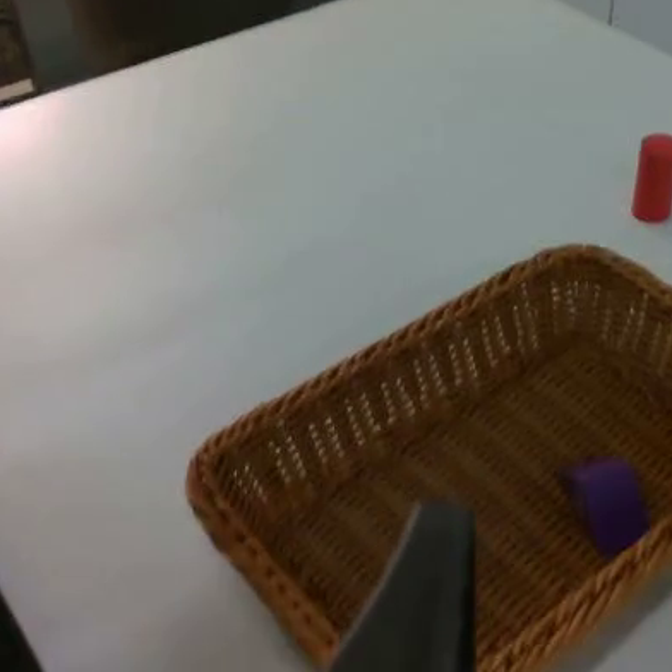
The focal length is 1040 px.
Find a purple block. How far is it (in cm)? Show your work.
Pixel: (604, 487)
Edge pixels: (580, 517), (639, 490)
Span in the image = sqrt((639 - 580)**2 + (517 - 490)**2) = 65 px
Physical span ~ 3.3 cm
Distance = focal length * physical span / span in the image = 1040 * 3.3 / 65 = 52.8 cm
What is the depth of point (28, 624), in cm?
51.5
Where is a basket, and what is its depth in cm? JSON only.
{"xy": [573, 359], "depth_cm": 64.7}
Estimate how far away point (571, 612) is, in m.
0.44
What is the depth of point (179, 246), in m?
0.75
